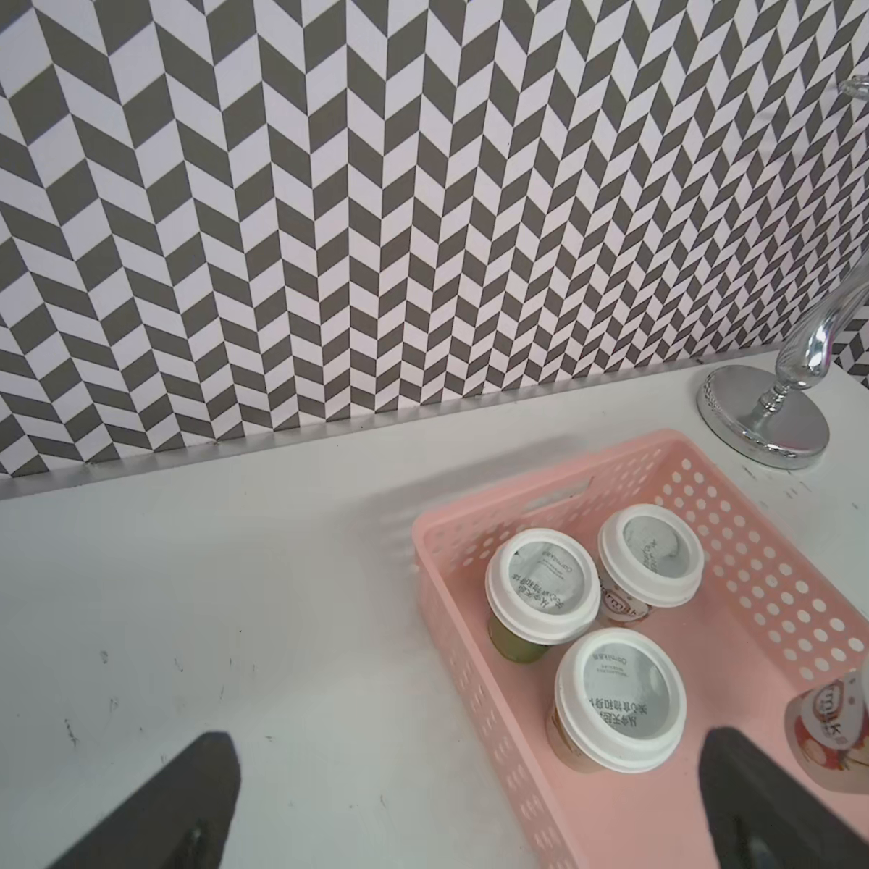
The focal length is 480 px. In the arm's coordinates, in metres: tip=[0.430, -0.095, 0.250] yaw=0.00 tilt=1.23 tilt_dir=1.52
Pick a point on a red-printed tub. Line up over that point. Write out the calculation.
Red-printed tub: at (651, 555)
Spot straight below the gripper: below the image
Gap right in the image ~ 0.173 m
Gap up in the image ~ 0.162 m
Image right, in the arm's axes = (cos(yaw), sin(yaw)) = (cos(0.00), sin(0.00)) = (1.000, 0.000)
Image up, in the arm's axes = (-sin(yaw), cos(yaw)) = (0.000, 1.000)
Move = gap right * image right + gap up * image up = 0.173 * (1.000, 0.000) + 0.162 * (0.000, 1.000) = (0.173, 0.162) m
New position = tip + move = (0.430, -0.095) + (0.173, 0.162) = (0.603, 0.067) m
Length of the move = sqrt(0.173**2 + 0.162**2) = 0.237 m
Lined up to begin with (within 0.02 m)? 0.237 >= 0.02, so no
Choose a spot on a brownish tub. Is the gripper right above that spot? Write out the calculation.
Brownish tub: at (618, 700)
Spot straight below the gripper: below the image
Gap right in the image ~ 0.124 m
Gap up in the image ~ 0.069 m
Image right, in the arm's axes = (cos(yaw), sin(yaw)) = (cos(0.00), sin(0.00)) = (1.000, 0.000)
Image up, in the arm's axes = (-sin(yaw), cos(yaw)) = (0.000, 1.000)
Move = gap right * image right + gap up * image up = 0.124 * (1.000, 0.000) + 0.069 * (0.000, 1.000) = (0.124, 0.069) m
New position = tip + move = (0.430, -0.095) + (0.124, 0.069) = (0.554, -0.026) m
Length of the move = sqrt(0.124**2 + 0.069**2) = 0.142 m
Lined up (within 0.02 m)? 0.142 >= 0.02, so no
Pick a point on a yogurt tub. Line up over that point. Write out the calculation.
Yogurt tub: at (828, 725)
Spot straight below the gripper: below the image
Gap right in the image ~ 0.227 m
Gap up in the image ~ 0.053 m
Image right, in the arm's axes = (cos(yaw), sin(yaw)) = (cos(0.00), sin(0.00)) = (1.000, 0.000)
Image up, in the arm's axes = (-sin(yaw), cos(yaw)) = (0.000, 1.000)
Move = gap right * image right + gap up * image up = 0.227 * (1.000, 0.000) + 0.053 * (0.000, 1.000) = (0.227, 0.053) m
New position = tip + move = (0.430, -0.095) + (0.227, 0.053) = (0.657, -0.042) m
Length of the move = sqrt(0.227**2 + 0.053**2) = 0.233 m
Lined up to begin with (within 0.02 m)? 0.233 >= 0.02, so no
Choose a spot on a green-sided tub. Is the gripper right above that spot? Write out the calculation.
Green-sided tub: at (517, 642)
Spot straight below the gripper: below the image
Gap right in the image ~ 0.082 m
Gap up in the image ~ 0.115 m
Image right, in the arm's axes = (cos(yaw), sin(yaw)) = (cos(0.00), sin(0.00)) = (1.000, 0.000)
Image up, in the arm's axes = (-sin(yaw), cos(yaw)) = (0.000, 1.000)
Move = gap right * image right + gap up * image up = 0.082 * (1.000, 0.000) + 0.115 * (0.000, 1.000) = (0.082, 0.115) m
New position = tip + move = (0.430, -0.095) + (0.082, 0.115) = (0.512, 0.020) m
Length of the move = sqrt(0.082**2 + 0.115**2) = 0.141 m
Lined up (within 0.02 m)? 0.141 >= 0.02, so no
